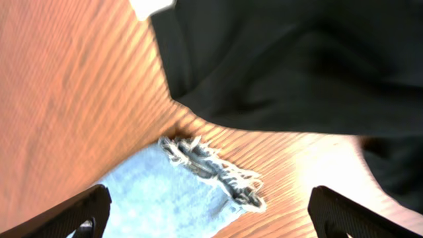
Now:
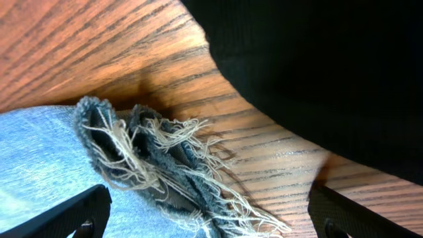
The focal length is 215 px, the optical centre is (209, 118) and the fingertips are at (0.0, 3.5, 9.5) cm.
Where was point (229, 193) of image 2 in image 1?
[226, 165]
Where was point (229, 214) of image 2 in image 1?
[230, 175]
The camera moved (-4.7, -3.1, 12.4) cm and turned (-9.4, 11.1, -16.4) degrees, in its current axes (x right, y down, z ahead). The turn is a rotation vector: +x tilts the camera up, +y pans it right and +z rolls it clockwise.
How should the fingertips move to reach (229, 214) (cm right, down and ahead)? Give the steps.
Match in image 1: (230, 175)
Lens distortion: small
Corrected for the turn = (230, 175) rotated by (9.4, -11.1, 16.4) degrees = (177, 137)
Disparity in y = 137 - 214 = -77 px
Pixels from centre = 137 - 118 = 19 px
Depth = (focal length * move down - pixels from centre * move ahead) / disparity = (215 * (-3.1) - 19 * 12.4) / (-77) = (-666.5 - 235.6) / (-77) = -902.1 / (-77) = 11.7 cm
Right of the camera = (x - centre x) * depth / focal length = (229 - 209) * 11.7 / 215 = 1.1 cm
Down from the camera = (y - centre y) * depth / focal length = (214 - 118) * 11.7 / 215 = 5.2 cm
From the fingertips = (right, down, depth) - fingertips = (1.1, 5.2, 11.7) - (0.0, 3.5, 9.5) = (1.1, 1.7, 2.2) cm
If I closed now, would that point be between the fingertips? no
